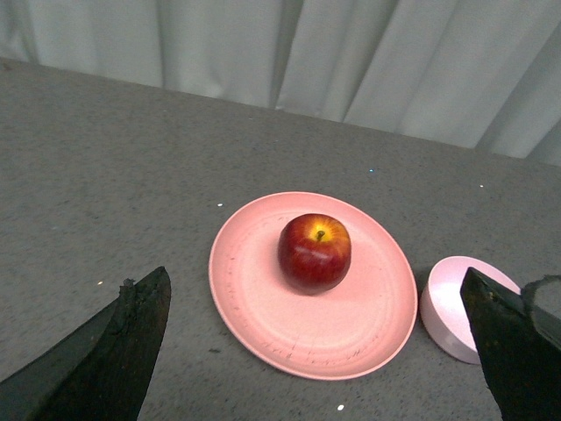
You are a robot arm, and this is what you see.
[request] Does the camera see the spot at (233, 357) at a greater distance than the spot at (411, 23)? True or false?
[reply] False
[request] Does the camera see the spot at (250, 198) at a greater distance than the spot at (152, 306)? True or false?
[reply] True
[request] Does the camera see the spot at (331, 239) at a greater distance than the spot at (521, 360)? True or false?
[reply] True
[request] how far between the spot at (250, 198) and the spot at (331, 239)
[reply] Approximately 16.1 cm
